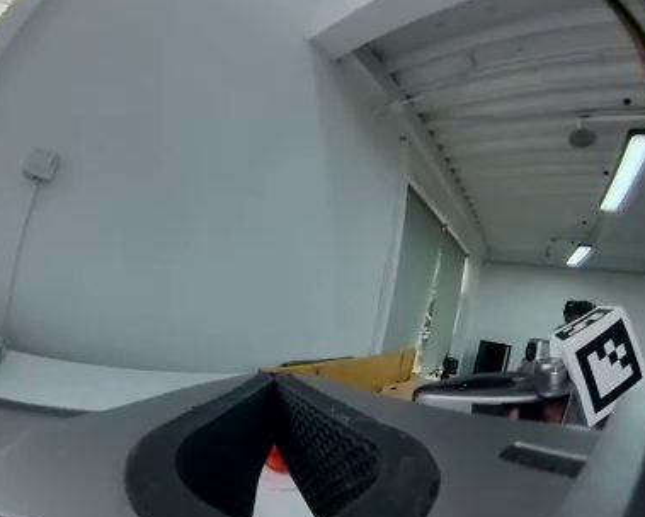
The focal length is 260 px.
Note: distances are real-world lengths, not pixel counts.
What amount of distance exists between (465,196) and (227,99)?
3.36m

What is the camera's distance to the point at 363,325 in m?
1.71

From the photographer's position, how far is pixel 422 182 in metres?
2.60

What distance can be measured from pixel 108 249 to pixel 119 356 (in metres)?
0.34

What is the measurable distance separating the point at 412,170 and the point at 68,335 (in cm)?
267.5

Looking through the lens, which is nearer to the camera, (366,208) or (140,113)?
(140,113)

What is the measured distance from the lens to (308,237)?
1240 millimetres

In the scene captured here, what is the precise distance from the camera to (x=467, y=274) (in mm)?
4905

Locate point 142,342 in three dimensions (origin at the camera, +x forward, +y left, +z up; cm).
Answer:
(67.2, 56.6, -28.1)

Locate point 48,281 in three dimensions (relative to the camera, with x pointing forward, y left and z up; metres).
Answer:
(0.458, 0.741, -0.071)

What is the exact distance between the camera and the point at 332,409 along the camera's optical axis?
0.271ft

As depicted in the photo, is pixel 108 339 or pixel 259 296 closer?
pixel 108 339

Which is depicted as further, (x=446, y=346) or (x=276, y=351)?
(x=446, y=346)

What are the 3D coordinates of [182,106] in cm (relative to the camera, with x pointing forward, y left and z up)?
(71.9, 46.2, 53.7)

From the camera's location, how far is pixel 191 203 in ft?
2.57

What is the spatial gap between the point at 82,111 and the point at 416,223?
2.86m

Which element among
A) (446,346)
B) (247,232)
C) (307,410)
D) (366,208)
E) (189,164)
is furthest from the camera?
(446,346)

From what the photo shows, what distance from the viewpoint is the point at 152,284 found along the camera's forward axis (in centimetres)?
69.6

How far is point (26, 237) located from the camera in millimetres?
406

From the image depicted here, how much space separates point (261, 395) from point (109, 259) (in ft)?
2.55

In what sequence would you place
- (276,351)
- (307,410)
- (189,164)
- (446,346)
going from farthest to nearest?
(446,346) → (276,351) → (189,164) → (307,410)

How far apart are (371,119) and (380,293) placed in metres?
1.21

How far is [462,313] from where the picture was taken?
4869 mm
